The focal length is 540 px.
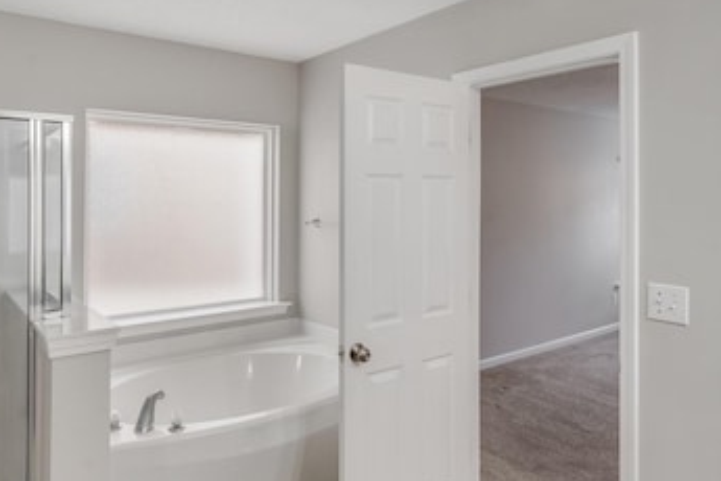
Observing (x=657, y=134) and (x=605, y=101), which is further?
(x=605, y=101)

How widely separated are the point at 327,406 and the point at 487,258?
266cm

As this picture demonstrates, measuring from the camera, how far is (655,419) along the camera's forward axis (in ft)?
6.36

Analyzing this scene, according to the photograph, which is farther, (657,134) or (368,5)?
(368,5)

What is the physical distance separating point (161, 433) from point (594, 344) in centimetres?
485

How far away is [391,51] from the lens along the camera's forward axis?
296 cm

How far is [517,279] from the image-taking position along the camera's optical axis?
17.0 ft

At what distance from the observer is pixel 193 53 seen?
10.6ft

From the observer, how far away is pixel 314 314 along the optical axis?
12.1 ft

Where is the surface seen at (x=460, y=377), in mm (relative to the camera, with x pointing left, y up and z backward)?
(-450, -617, -2506)

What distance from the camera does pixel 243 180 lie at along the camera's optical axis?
3635mm

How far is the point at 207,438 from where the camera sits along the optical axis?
2281 mm

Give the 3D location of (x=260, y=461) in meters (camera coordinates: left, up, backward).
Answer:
(0.46, -0.98, -2.44)

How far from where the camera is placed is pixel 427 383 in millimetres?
2358

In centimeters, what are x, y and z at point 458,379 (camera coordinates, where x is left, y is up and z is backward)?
(-44, -62, -250)

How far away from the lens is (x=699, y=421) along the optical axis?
184cm

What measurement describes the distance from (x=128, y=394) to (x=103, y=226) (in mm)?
952

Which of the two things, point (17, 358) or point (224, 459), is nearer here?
point (17, 358)

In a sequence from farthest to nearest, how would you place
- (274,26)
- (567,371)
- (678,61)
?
(567,371) > (274,26) > (678,61)

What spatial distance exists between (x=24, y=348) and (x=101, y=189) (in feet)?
4.32

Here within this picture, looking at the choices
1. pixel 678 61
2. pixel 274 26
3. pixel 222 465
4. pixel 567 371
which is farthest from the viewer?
pixel 567 371

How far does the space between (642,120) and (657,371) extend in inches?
34.3

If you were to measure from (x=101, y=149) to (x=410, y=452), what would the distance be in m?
2.32
